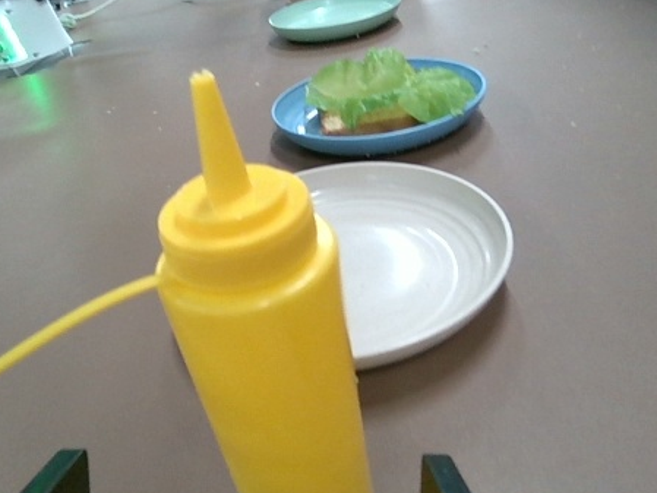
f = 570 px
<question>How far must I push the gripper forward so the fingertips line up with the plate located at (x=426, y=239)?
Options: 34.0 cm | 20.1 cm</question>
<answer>20.1 cm</answer>
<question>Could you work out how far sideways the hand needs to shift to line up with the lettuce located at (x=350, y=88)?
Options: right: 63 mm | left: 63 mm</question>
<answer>right: 63 mm</answer>
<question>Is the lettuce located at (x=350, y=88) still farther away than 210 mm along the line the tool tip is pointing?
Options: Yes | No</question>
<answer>Yes</answer>
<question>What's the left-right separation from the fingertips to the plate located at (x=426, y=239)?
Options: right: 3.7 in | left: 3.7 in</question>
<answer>right: 3.7 in</answer>
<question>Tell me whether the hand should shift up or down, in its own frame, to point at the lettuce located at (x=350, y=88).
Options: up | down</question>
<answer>up</answer>
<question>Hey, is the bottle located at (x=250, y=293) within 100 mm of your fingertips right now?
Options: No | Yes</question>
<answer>Yes</answer>
